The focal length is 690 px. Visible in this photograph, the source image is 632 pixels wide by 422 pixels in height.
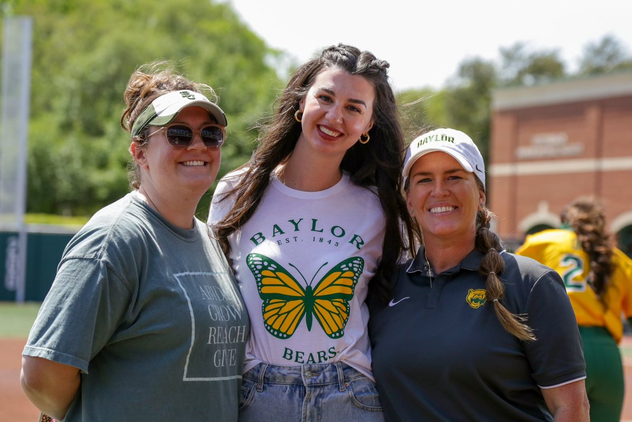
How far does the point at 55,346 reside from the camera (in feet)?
7.34

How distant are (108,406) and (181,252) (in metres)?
0.62

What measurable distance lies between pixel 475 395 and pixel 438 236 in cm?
67

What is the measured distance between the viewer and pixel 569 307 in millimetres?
2600

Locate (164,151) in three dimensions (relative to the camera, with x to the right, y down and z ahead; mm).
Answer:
(-579, -228, 2646)

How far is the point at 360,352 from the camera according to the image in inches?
116

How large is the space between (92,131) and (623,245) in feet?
81.2

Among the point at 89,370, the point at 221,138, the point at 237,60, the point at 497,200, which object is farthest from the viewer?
the point at 237,60

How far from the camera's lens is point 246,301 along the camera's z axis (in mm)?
3010

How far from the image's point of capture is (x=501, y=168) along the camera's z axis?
29.8 m

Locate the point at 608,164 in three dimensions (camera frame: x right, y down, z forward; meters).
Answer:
(11.22, -1.77, 26.62)

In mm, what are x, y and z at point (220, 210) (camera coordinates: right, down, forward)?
(-457, -1, 3336)

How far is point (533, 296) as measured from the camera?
2.60m

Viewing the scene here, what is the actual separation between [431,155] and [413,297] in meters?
0.60

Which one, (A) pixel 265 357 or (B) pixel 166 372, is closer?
(B) pixel 166 372

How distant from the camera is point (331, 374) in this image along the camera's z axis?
9.40 ft

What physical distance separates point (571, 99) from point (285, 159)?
1048 inches

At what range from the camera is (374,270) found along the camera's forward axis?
10.5 feet

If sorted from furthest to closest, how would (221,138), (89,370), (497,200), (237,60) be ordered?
(237,60)
(497,200)
(221,138)
(89,370)

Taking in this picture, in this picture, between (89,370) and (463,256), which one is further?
(463,256)

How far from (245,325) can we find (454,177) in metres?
1.07

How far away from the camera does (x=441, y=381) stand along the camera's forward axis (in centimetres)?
266

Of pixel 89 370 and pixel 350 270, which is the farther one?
pixel 350 270
